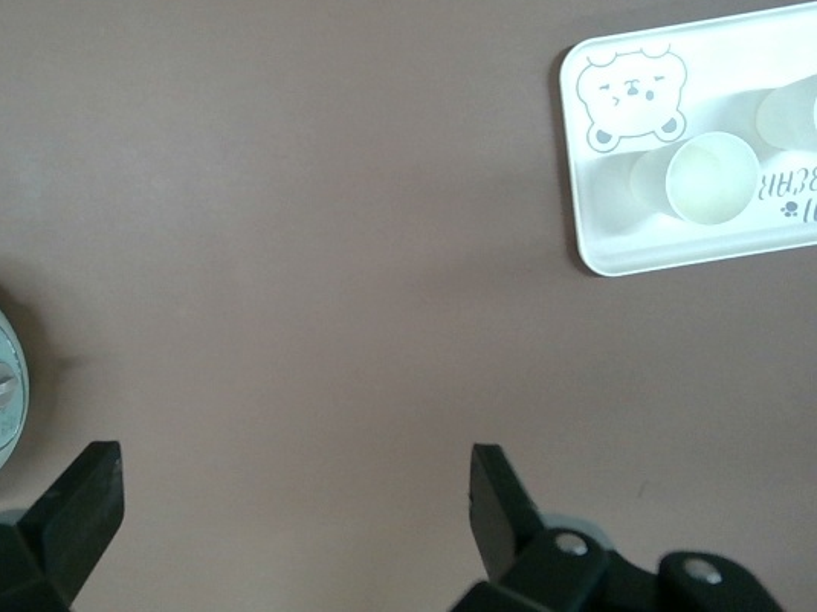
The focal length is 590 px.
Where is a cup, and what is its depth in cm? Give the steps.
Position in the image: (700, 180)
Edge pixels: (684, 141), (710, 224)
Apparent size = sqrt((710 - 684)**2 + (224 - 141)**2) = 87 px
Physical size ~ 7.2 cm
Distance from the camera = focal length * physical size / apparent size = 590 * 7.2 / 87 = 48.8 cm
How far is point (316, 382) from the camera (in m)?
0.586
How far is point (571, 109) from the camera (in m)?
0.548
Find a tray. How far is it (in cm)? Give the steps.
Position in the image: (642, 92)
Edge pixels: (681, 25), (718, 259)
Apparent size = sqrt((718 - 681)**2 + (259 - 25)**2) = 237 px
Physical size ~ 22.2 cm
Distance from the camera = focal length * physical size / apparent size = 590 * 22.2 / 237 = 55.3 cm
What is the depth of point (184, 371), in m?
0.585
